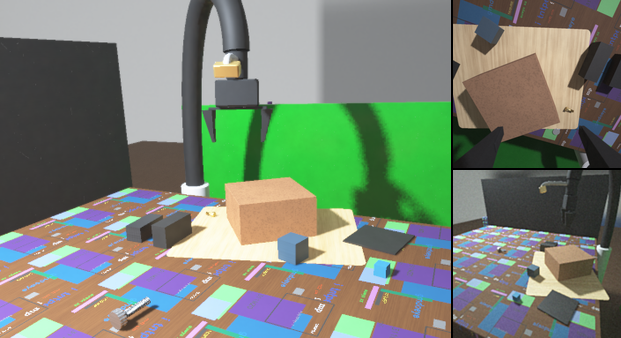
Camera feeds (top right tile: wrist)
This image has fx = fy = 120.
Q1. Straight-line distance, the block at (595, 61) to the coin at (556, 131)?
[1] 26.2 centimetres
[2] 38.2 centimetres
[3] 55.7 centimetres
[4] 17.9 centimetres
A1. [1] 26.2 centimetres

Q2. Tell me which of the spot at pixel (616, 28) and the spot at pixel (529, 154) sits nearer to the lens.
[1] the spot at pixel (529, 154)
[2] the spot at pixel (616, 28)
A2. [2] the spot at pixel (616, 28)

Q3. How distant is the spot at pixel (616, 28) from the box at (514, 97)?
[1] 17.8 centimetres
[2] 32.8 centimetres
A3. [2] 32.8 centimetres

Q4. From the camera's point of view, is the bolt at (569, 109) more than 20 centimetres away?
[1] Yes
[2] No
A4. [1] Yes

